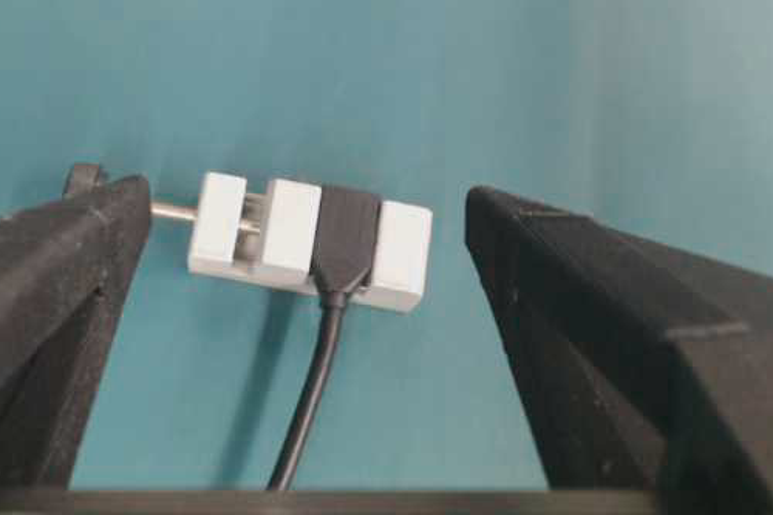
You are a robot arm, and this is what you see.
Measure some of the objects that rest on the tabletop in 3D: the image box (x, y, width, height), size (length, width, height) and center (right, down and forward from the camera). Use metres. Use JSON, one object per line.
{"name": "white plastic block", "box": [354, 201, 79, 111], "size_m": [0.028, 0.016, 0.023], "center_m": [0.001, 0.001, 0.290]}
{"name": "white plastic block", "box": [252, 179, 70, 109], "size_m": [0.027, 0.016, 0.024], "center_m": [-0.030, -0.005, 0.284]}

